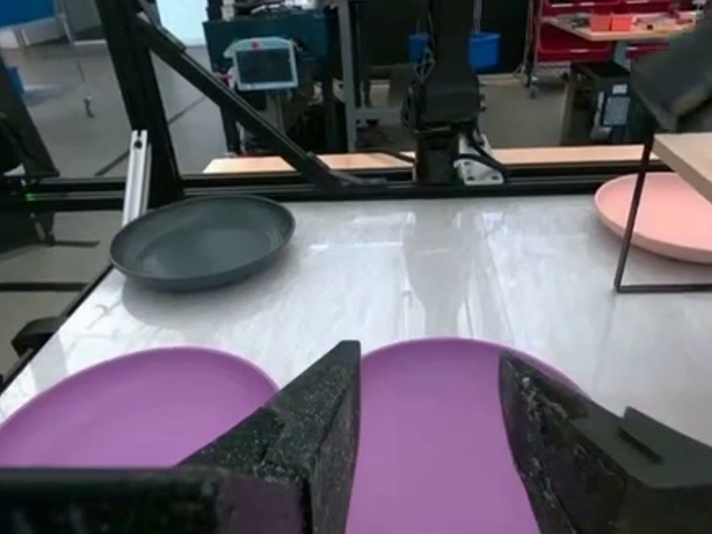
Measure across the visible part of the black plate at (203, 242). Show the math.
True size ≈ 19.1 cm
Opposite edges: (111, 255), (292, 232)
Size in pixels = sqrt((292 - 111)^2 + (255 - 232)^2) = 182 px
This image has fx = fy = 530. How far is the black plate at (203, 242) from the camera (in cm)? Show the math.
Depth = focal length * true size / size in pixels = 530 * 19.1 / 182 = 55.6 cm
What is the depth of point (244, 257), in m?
0.57
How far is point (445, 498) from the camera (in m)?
0.31
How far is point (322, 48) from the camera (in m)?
2.49
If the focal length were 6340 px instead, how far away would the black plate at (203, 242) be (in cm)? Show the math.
Depth = focal length * true size / size in pixels = 6340 * 19.1 / 182 = 665.4 cm
